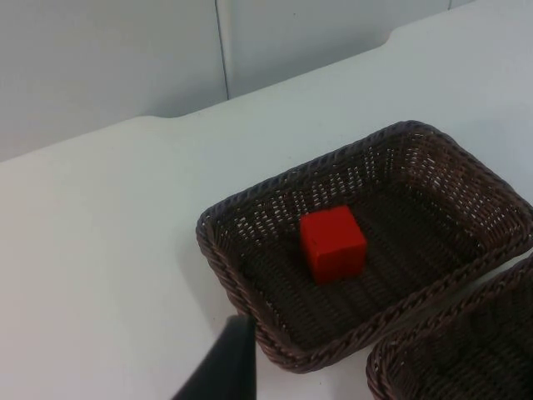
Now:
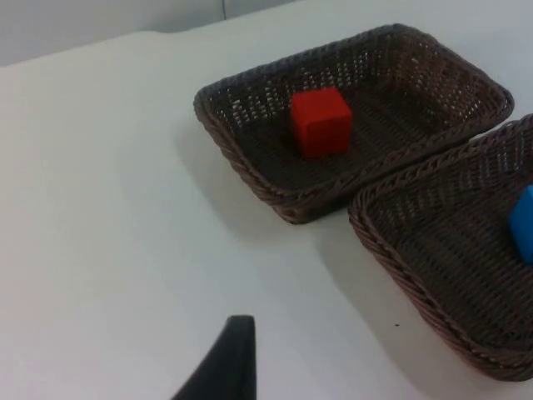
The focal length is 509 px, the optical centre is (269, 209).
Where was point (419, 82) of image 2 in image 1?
[435, 183]
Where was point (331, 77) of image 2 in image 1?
[341, 182]
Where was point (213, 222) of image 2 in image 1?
hidden
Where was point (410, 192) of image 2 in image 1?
[434, 339]
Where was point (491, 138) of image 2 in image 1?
[518, 272]
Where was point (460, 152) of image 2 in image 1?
[485, 291]
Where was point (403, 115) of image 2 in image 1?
[420, 222]
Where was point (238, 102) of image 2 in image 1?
[243, 219]
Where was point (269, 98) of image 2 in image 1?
[276, 211]
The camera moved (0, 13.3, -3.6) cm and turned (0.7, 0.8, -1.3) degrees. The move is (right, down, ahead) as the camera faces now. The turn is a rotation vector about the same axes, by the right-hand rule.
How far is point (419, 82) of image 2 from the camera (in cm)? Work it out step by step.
In image 1: (435, 183)
Lens distortion: small
With the camera's turn undone = (435, 183) rotated by (-0.7, -0.8, 1.3) degrees = (428, 193)
Disparity in y = 193 - 82 = 111 px
Pixels from centre = 193 - 209 = -16 px
Depth = (focal length * move down - pixels from centre * move ahead) / disparity = (509 * 13.3 - (-16) * (-3.6)) / 111 = (6769.7 - 57.6) / 111 = 6712.1 / 111 = 60.5 cm
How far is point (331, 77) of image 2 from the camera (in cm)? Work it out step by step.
In image 1: (341, 182)
Lens distortion: small
With the camera's turn undone = (341, 182) rotated by (-0.7, -0.8, 1.3) degrees = (334, 190)
Disparity in y = 190 - 77 = 113 px
Pixels from centre = 190 - 209 = -19 px
Depth = (focal length * move down - pixels from centre * move ahead) / disparity = (509 * 13.3 - (-19) * (-3.6)) / 113 = (6769.7 - 68.4) / 113 = 6701.3 / 113 = 59.3 cm
